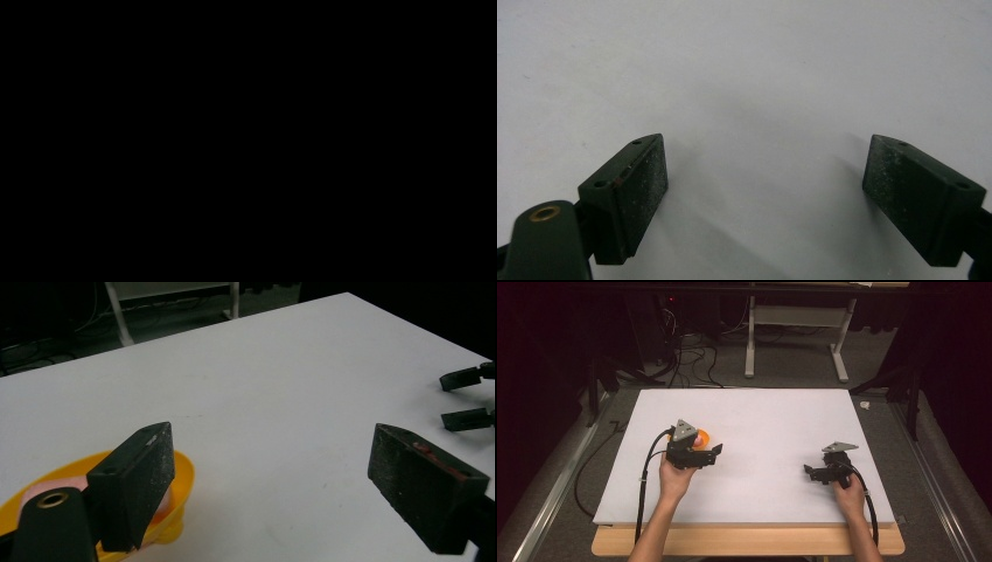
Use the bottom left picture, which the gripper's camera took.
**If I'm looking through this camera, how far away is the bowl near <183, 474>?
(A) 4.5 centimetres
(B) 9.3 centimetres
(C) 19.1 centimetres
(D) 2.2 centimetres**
(C)

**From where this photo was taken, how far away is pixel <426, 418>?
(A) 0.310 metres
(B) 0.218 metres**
(A)

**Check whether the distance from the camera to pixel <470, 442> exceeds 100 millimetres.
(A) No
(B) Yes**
(B)

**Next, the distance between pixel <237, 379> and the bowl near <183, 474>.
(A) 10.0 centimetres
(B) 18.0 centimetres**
(B)

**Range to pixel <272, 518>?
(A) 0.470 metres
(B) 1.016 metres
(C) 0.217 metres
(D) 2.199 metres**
(C)

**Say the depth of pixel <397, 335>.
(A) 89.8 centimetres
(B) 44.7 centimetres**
(B)

